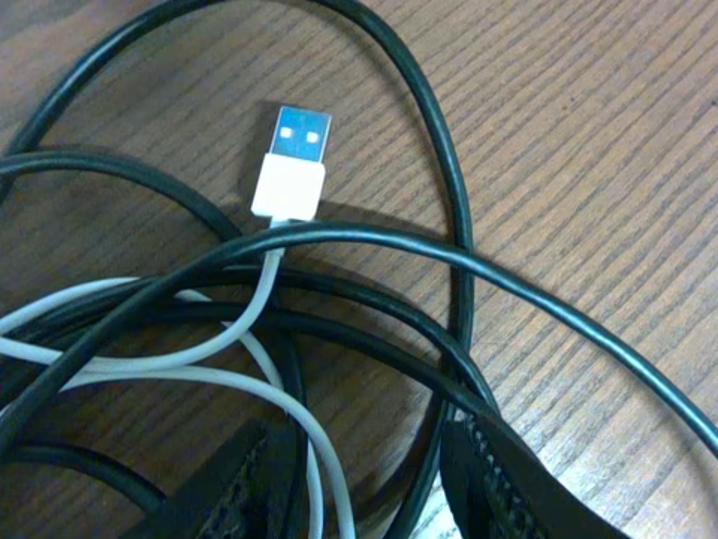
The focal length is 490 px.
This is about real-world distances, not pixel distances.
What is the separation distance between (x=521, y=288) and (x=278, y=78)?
8.1 centimetres

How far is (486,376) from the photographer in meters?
0.120

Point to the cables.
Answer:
(331,237)

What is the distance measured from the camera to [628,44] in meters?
0.140

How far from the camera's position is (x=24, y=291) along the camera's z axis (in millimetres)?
111

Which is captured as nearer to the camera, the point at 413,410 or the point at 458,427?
the point at 458,427

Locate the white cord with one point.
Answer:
[108, 364]

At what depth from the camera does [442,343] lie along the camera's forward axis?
115 millimetres

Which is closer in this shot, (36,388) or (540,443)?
(36,388)

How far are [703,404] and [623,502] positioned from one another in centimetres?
3.4

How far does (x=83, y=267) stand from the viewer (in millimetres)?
113

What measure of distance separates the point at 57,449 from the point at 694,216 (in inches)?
6.68

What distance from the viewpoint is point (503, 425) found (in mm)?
114

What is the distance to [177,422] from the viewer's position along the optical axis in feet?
0.362

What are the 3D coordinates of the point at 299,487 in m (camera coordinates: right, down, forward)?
(-0.013, 0.048, 0.107)

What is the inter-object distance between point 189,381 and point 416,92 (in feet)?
0.296

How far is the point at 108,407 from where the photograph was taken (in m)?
0.109

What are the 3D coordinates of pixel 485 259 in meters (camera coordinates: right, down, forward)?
(0.031, -0.002, 0.117)
